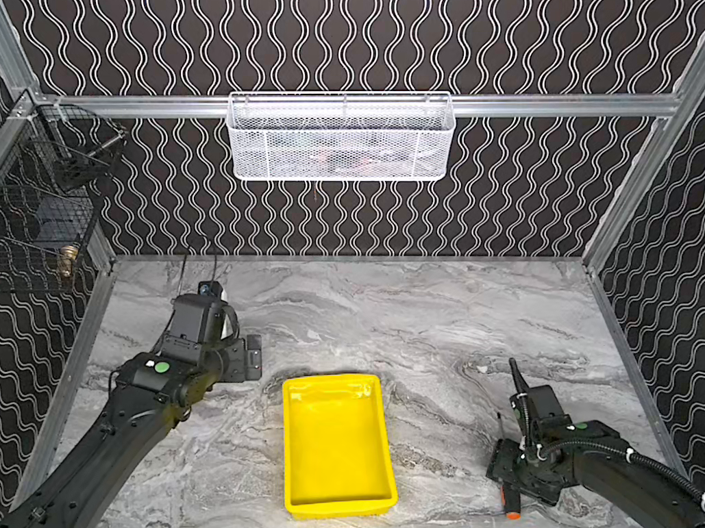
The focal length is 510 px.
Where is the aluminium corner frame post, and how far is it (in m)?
(640, 183), 1.067 m
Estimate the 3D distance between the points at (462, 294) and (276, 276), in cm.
43.2
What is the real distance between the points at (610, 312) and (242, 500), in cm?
93.4
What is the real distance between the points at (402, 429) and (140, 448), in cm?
55.8
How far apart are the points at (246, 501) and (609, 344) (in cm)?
80.3
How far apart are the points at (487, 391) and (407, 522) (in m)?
0.308
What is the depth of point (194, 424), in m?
0.961
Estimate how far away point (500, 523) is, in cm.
84.9
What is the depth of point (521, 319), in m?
1.120
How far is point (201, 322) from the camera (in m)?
0.615
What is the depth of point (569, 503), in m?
0.870
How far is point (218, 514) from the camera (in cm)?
86.2
